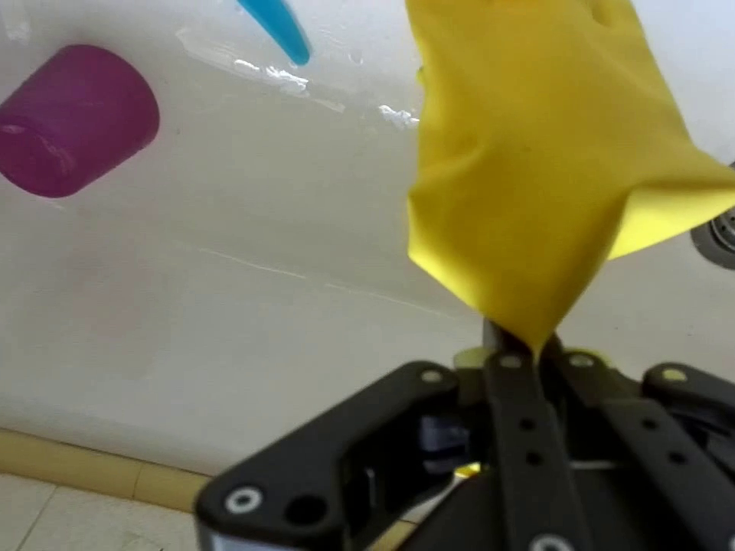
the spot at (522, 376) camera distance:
11.8 cm.
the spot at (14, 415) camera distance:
41.4 cm.
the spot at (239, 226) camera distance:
45.6 cm.
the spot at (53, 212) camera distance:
45.9 cm.
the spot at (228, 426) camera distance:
46.4 cm.
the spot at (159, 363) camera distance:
45.5 cm.
